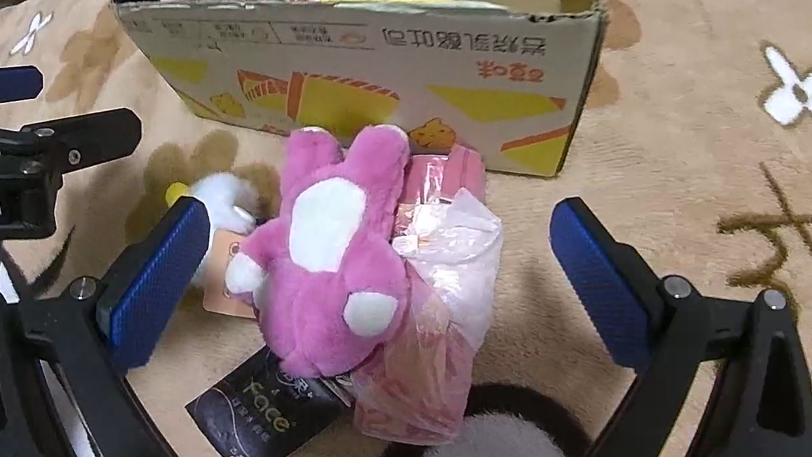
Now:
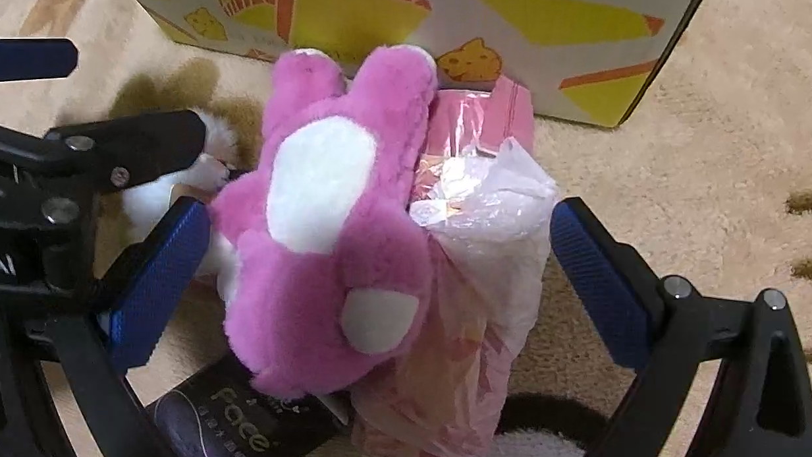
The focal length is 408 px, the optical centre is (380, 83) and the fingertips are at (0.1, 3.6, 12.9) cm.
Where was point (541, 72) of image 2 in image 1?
[485, 139]
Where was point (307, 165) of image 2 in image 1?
[317, 212]
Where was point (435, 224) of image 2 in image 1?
[409, 252]
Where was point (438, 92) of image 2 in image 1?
[412, 157]
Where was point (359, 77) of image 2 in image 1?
[352, 149]
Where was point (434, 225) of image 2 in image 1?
[408, 253]
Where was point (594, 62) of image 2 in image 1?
[521, 131]
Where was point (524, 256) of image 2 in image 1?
[476, 274]
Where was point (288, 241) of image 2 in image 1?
[305, 264]
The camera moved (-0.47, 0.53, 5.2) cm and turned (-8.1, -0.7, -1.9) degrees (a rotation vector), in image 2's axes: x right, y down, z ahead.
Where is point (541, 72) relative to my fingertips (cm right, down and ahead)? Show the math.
Same point in image 1: (485, 139)
Lens distortion: too large to triangulate
Depth by eye ≈ 12.9 cm
Right of the camera ≈ 5.4 cm
Down from the camera ≈ -0.4 cm
From the fingertips = (right, down, depth) − fingertips = (5.4, -0.4, 12.9) − (0.1, 3.6, 12.9) = (5.3, -4.0, 0.0) cm
Between the fingers? no
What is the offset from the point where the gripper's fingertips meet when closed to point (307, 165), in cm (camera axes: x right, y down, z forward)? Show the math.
Same point in image 1: (317, 212)
Lens distortion: too large to triangulate
Depth by eye ≈ 11.5 cm
Right of the camera = (x − centre x) × depth / focal length = (307 − 380) × 11.5 / 408 = -2.1 cm
Down from the camera = (y − centre y) × depth / focal length = (165 − 83) × 11.5 / 408 = 2.3 cm
From the fingertips = (right, down, depth) − fingertips = (-2.1, 2.3, 11.5) − (0.1, 3.6, 12.9) = (-2.2, -1.3, -1.4) cm
Between the fingers? maybe
